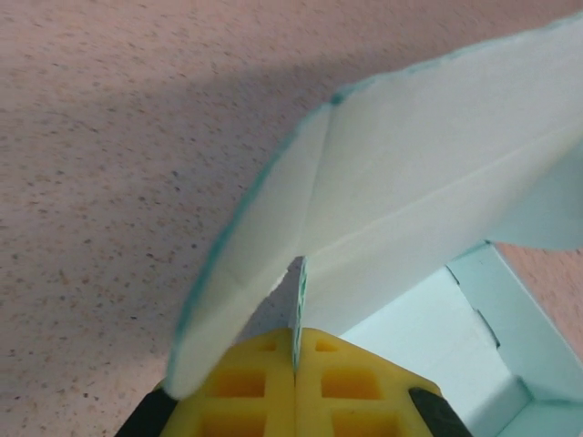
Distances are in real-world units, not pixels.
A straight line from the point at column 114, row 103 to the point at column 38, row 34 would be 8 cm long.
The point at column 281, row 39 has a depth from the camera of 31 cm.
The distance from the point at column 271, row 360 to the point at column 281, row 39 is 30 cm.
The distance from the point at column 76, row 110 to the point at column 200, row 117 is 8 cm.
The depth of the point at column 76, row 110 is 24 cm.
